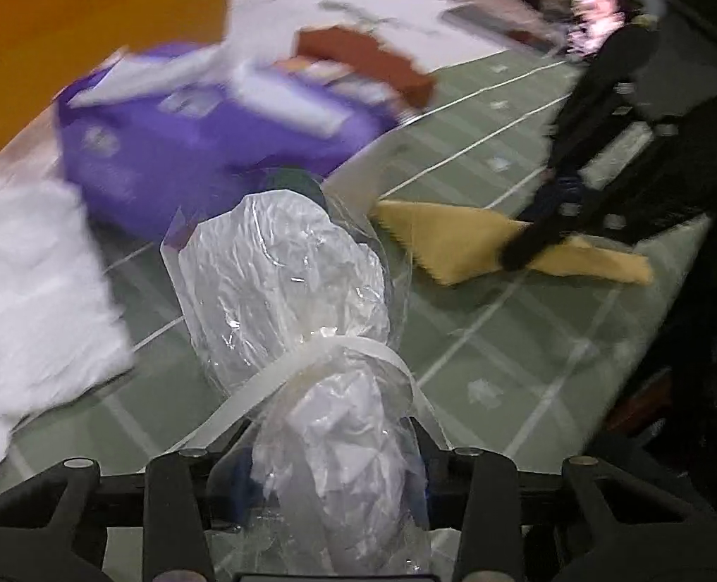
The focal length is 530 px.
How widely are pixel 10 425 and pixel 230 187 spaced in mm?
132

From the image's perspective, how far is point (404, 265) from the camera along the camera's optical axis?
0.900 feet

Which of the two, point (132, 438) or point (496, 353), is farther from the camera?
point (496, 353)

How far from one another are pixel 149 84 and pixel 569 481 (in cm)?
21.2

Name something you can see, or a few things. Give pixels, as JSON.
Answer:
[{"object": "clear plastic bag", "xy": [292, 294]}]

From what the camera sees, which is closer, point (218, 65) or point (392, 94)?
point (218, 65)

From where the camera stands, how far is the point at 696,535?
61mm

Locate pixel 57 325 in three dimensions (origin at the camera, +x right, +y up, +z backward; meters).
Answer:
(-0.129, -0.014, -0.200)

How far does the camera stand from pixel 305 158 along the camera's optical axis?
0.194m

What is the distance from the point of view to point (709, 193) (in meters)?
0.175

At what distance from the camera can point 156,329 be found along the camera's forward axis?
0.222 m

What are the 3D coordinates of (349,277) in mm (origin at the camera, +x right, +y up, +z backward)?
(-2, 3, -129)

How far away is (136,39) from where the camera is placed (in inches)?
12.70

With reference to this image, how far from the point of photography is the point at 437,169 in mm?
351

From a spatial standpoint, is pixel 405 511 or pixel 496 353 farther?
pixel 496 353

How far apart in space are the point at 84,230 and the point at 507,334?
219 millimetres

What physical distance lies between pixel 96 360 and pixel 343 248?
12.8cm

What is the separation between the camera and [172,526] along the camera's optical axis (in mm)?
71
